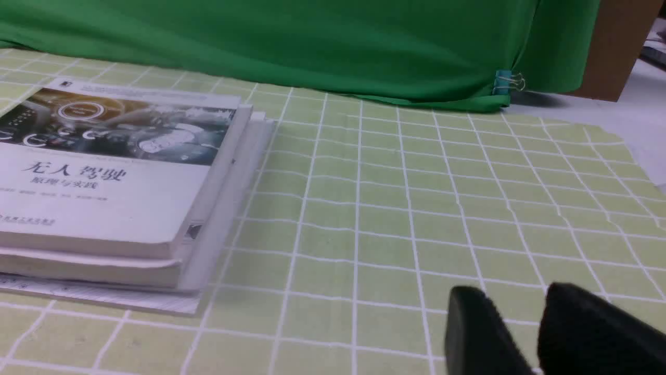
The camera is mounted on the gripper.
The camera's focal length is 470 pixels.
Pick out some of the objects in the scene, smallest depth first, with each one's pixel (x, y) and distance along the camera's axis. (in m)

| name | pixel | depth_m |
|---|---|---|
| white book | [214, 212] | 0.372 |
| white book | [87, 168] | 0.374 |
| green cloth | [447, 54] | 0.593 |
| blue binder clip | [504, 82] | 0.600 |
| green cloth | [553, 59] | 0.606 |
| brown cardboard box | [622, 27] | 0.617 |

